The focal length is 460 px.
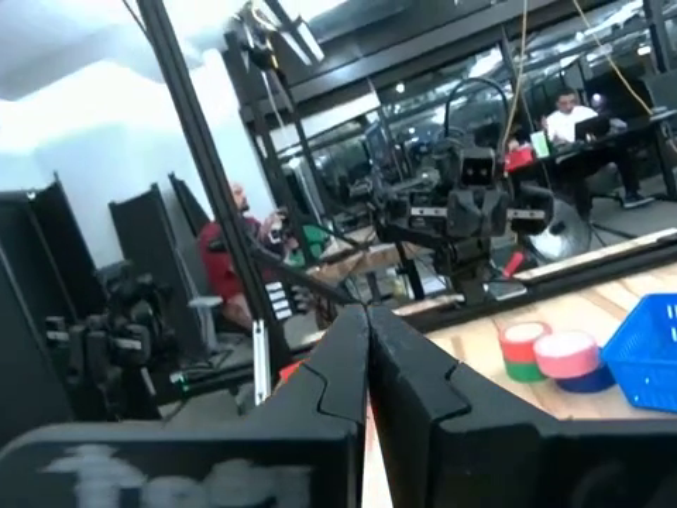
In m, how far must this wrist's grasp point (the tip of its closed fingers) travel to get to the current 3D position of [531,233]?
0.578

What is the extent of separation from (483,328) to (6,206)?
10.172ft

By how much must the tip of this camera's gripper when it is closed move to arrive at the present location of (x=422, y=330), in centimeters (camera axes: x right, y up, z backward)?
(13.5, -11.4, -68.4)

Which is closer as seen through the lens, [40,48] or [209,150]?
[209,150]

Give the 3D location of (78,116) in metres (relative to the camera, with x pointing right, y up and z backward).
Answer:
(-2.021, 1.067, -3.511)

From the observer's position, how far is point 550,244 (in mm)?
3096

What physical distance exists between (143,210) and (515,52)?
3.413m

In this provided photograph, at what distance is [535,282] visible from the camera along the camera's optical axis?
780mm

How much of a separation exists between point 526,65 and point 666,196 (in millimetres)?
1718

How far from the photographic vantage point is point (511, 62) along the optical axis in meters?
3.987

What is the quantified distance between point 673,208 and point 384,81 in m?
2.575

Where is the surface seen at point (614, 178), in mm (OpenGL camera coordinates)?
(2540, 695, -4235)

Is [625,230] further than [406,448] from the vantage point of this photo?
Yes

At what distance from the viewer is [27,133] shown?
3.516 m

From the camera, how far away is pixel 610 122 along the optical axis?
4.012 meters

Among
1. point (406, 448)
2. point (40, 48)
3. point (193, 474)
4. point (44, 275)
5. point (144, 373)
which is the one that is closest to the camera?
point (193, 474)

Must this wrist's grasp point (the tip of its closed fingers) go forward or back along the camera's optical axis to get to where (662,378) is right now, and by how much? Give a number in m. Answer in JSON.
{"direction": "forward", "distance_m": 0.280}

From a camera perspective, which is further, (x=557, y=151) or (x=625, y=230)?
(x=557, y=151)

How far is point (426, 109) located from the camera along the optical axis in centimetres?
385.3

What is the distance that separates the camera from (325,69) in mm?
3904

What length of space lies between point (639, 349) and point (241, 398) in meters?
0.634

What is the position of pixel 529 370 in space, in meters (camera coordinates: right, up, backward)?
(0.218, -0.133, -0.525)

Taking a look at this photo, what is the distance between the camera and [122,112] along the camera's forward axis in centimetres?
354.1

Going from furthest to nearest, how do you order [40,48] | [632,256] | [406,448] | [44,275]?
1. [40,48]
2. [44,275]
3. [632,256]
4. [406,448]

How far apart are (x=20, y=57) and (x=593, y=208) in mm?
5112

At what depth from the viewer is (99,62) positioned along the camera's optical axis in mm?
3485

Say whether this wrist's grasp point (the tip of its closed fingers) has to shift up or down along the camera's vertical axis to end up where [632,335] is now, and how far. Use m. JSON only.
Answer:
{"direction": "down", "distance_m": 0.064}
